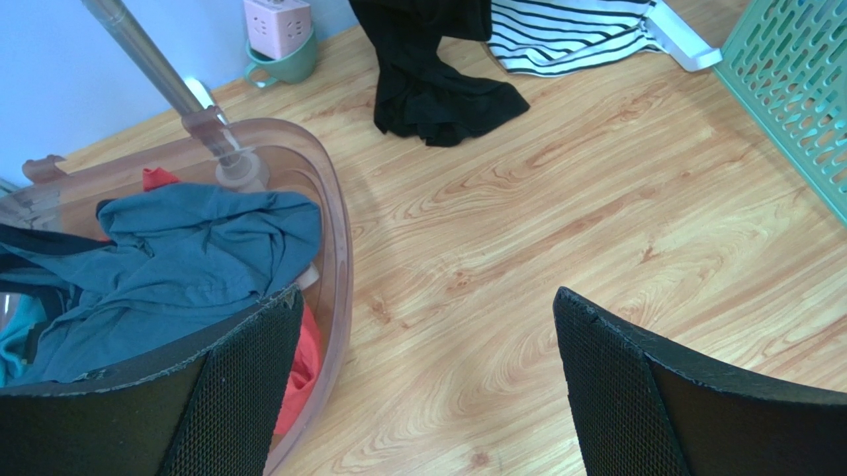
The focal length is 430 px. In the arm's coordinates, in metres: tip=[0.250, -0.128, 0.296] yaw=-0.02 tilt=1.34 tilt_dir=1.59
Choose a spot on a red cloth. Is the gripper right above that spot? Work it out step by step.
Red cloth: at (307, 354)
Spot straight below the gripper: (468, 398)
Error right in the image: about -0.131 m
Error up in the image: about 0.025 m
Image right, in the arm's axes = (cos(yaw), sin(yaw)) = (cos(-0.02), sin(-0.02)) = (1.000, -0.020)
Image up, in the arm's axes = (-sin(yaw), cos(yaw)) = (0.020, 1.000)
Move = error right * image right + error up * image up = -0.131 * (1.000, -0.020) + 0.025 * (0.020, 1.000) = (-0.131, 0.028) m
Goal = tip + move = (0.250, -0.128) + (-0.131, 0.028) = (0.119, -0.100) m
Length of the move = sqrt((-0.131)^2 + 0.028^2) = 0.134 m
Lined up (within 0.02 m)? 0.134 >= 0.02, so no
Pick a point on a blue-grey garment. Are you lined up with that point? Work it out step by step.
Blue-grey garment: at (216, 245)
Spot straight below the gripper: (468, 398)
Error right in the image: about -0.249 m
Error up in the image: about 0.139 m
Image right, in the arm's axes = (cos(yaw), sin(yaw)) = (cos(-0.02), sin(-0.02)) = (1.000, -0.020)
Image up, in the arm's axes = (-sin(yaw), cos(yaw)) = (0.020, 1.000)
Move = error right * image right + error up * image up = -0.249 * (1.000, -0.020) + 0.139 * (0.020, 1.000) = (-0.246, 0.144) m
Goal = tip + move = (0.250, -0.128) + (-0.246, 0.144) = (0.004, 0.016) m
Length of the move = sqrt((-0.246)^2 + 0.144^2) = 0.285 m
Lined up (within 0.02 m)? 0.285 >= 0.02, so no
